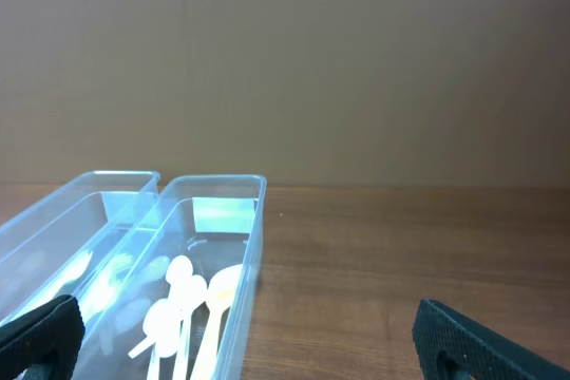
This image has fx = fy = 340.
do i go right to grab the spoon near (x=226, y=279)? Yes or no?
No.

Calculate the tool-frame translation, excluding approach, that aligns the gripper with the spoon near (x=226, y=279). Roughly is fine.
The in-plane displacement from the gripper axis to the spoon near (x=226, y=279) amounts to 1 in to the left and 8 in down.

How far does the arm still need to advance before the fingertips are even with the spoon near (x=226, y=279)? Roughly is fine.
Only counting the approach direction, the spoon near (x=226, y=279) is forward of the fingertip plane by 10 in.

